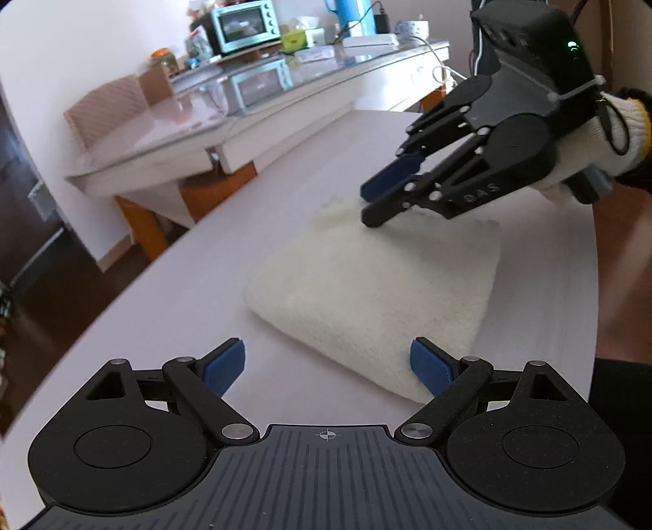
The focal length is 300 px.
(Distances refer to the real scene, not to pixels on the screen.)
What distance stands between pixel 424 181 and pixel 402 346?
102 mm

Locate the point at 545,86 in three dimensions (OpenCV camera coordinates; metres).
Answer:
(0.133, -0.111, 0.124)

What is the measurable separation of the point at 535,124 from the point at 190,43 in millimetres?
1904

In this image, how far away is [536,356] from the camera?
5.74 inches

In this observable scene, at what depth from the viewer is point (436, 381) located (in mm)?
113

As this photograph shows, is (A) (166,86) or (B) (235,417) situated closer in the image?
(B) (235,417)

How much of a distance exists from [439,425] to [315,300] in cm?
13.6

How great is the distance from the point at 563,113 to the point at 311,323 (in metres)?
0.200

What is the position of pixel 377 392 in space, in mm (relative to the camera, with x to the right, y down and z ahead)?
(28, 68, 157)

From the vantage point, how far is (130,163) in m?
0.314

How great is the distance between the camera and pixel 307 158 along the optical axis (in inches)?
15.18

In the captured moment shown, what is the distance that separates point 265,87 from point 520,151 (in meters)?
0.406

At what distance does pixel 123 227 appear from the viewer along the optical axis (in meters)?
1.484

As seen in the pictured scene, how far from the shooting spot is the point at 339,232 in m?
0.232

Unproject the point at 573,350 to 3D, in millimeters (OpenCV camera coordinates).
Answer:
(155, 51, 139)

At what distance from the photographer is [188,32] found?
1.264 metres

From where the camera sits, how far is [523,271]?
0.624ft

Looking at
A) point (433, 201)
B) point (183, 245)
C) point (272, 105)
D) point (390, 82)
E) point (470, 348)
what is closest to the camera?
point (470, 348)

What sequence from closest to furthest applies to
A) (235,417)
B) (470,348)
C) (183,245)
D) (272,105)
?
(235,417), (470,348), (183,245), (272,105)

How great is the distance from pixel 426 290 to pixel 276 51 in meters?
1.935

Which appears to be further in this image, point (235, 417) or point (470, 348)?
point (470, 348)

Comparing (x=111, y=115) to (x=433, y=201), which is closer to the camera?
(x=433, y=201)

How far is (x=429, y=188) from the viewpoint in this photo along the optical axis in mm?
178
